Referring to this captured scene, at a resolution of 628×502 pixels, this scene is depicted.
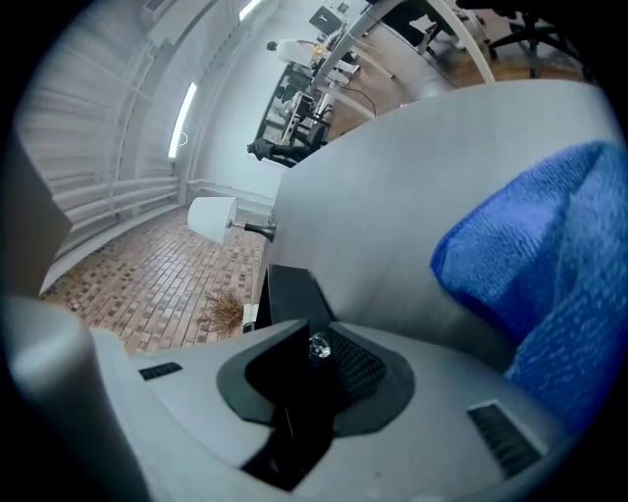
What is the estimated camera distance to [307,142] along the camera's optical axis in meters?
1.500

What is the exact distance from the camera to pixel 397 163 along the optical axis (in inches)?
3.92

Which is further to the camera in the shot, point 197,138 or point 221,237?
point 197,138

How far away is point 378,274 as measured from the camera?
4.16 inches

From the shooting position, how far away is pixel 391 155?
106mm

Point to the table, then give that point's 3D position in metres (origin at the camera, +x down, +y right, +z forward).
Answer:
[392,195], at (-0.041, 0.060, 0.103)

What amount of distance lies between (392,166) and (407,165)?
0.016 m

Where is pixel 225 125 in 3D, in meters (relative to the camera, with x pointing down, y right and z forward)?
(-2.628, -1.930, 2.321)

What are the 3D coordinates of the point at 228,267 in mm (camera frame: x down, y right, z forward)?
(173, -811, 1252)

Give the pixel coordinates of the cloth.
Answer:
(541,264)

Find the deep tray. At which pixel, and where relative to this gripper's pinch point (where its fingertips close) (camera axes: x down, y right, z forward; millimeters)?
(293, 293), offset (-8, -15, 37)

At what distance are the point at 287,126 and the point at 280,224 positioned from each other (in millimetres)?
2630

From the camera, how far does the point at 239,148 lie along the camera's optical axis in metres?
2.639

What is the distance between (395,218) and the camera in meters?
0.098

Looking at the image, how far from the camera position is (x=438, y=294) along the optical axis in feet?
0.206

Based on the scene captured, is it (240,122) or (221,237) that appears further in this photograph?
(240,122)

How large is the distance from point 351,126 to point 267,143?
1155 millimetres

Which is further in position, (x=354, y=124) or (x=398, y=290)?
(x=354, y=124)

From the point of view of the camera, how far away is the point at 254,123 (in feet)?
8.177

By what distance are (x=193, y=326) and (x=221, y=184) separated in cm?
322.1
